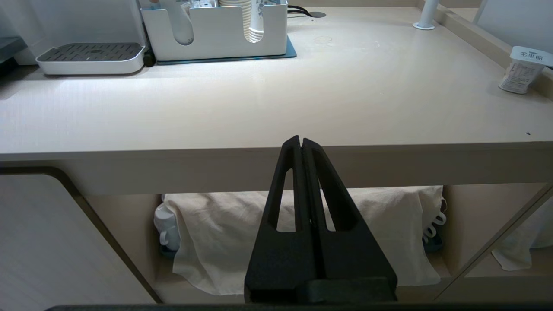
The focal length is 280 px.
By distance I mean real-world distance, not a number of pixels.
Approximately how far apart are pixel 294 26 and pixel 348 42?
167 mm

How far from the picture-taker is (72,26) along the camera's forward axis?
1.843 ft

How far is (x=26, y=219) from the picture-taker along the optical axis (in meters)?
0.466

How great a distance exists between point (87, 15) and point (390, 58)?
0.625 meters

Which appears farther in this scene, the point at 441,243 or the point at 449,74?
the point at 441,243

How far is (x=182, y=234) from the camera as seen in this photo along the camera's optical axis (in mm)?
705

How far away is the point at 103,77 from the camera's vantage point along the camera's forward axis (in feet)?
1.760

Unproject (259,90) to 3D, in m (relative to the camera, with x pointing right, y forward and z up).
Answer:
(-0.030, 0.500, 0.120)

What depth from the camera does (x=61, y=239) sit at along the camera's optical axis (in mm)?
512

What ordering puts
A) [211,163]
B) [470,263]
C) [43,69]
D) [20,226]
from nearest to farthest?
[211,163] → [20,226] → [43,69] → [470,263]

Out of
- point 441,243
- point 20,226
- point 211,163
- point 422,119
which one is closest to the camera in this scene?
point 211,163

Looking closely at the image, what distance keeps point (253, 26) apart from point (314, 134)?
296mm

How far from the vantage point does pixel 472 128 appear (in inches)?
16.66

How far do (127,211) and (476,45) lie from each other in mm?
873

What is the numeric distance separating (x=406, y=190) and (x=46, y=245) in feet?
2.527

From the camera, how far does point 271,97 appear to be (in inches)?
19.00

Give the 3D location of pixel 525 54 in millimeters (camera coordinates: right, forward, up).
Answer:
(425, 478, 178)

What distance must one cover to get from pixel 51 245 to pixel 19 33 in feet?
1.313

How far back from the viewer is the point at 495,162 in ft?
1.406

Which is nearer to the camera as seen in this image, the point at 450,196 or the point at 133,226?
the point at 133,226

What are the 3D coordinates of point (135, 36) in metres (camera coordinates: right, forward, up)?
(-0.295, 0.581, 0.253)

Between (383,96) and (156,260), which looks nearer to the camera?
(383,96)

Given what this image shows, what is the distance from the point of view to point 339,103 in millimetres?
472
